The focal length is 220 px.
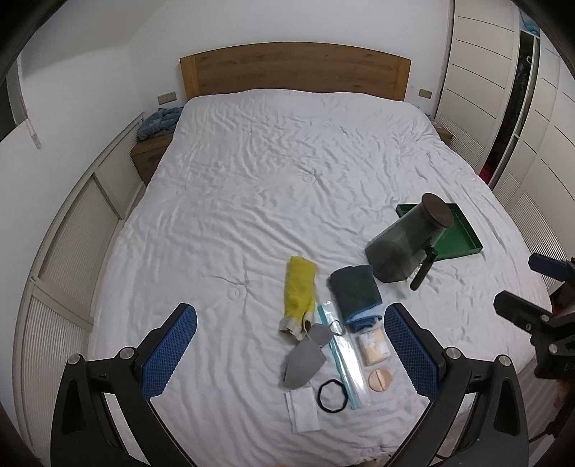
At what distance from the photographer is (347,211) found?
2.297ft

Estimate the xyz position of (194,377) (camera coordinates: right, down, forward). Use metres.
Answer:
(-0.211, 0.305, 0.399)

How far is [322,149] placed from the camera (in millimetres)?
949

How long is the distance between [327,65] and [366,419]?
2.087 m

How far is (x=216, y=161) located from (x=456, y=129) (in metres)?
2.136

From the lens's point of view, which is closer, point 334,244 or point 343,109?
point 334,244

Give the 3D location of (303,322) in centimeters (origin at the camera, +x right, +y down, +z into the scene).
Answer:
(3.1, 17.3, 45.4)

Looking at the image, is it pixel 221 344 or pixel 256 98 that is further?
pixel 256 98

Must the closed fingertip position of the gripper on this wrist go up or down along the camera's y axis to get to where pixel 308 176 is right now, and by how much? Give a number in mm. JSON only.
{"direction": "up", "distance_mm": 289}

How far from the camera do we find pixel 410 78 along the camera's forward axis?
1.408 m

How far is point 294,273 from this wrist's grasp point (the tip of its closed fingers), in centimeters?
42.4

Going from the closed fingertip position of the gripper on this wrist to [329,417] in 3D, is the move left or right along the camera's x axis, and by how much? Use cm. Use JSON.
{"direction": "right", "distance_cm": 8.3}

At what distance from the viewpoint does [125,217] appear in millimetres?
1533

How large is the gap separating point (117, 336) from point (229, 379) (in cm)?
39.8

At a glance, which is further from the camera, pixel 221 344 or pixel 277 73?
pixel 277 73

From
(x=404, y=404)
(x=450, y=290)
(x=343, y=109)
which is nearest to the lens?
(x=404, y=404)

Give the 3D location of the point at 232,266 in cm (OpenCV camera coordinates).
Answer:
(-15.2, 6.6, 58.4)

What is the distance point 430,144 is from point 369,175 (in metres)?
0.690

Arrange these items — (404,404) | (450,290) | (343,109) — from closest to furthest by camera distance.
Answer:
1. (404,404)
2. (450,290)
3. (343,109)

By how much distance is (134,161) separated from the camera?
5.070 ft

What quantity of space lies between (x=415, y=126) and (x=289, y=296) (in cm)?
140.0

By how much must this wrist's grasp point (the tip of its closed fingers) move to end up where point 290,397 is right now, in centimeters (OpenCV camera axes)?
(0.5, 28.8, 24.8)

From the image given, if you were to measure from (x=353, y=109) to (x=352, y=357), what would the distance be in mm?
1440

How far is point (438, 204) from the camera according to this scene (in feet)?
1.341

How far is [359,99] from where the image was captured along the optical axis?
128.6 centimetres

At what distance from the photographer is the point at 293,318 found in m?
0.456

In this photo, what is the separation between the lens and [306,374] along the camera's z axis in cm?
38.3
